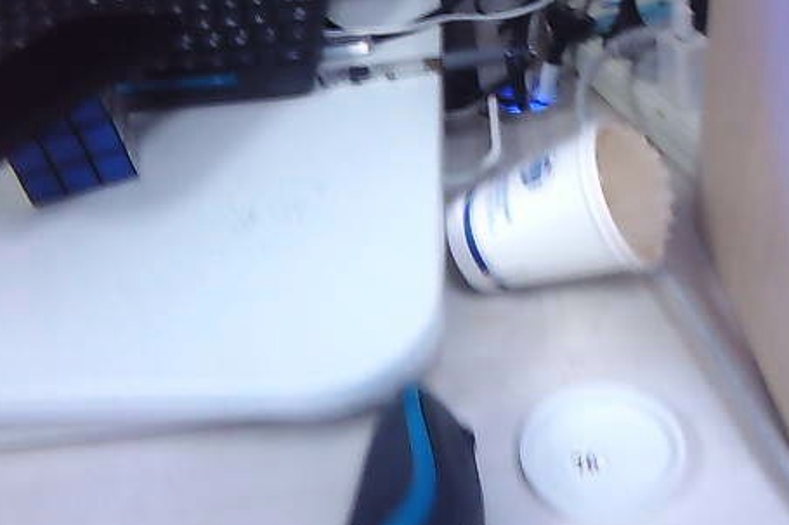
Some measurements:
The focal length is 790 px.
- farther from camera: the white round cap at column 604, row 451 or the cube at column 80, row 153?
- The cube
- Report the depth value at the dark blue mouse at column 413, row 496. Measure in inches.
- 10.8in
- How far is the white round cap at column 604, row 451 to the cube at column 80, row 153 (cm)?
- 32.2cm
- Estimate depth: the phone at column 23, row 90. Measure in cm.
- 41.2cm
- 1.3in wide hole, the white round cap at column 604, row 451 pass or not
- No
